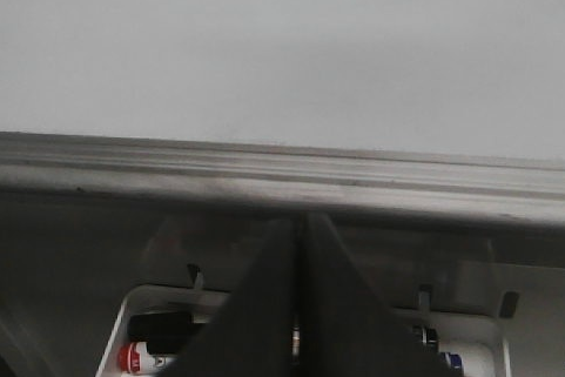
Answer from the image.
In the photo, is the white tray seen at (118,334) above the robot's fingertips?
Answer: No.
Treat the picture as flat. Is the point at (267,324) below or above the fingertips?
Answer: In the picture, the point at (267,324) is below the fingertips.
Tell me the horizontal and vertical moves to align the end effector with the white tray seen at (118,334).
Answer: Jog 9.6 cm to the left and 14.8 cm down.
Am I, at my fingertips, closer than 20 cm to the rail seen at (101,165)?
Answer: yes
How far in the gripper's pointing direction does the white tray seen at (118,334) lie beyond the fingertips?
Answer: The white tray seen at (118,334) is 14.5 cm ahead.
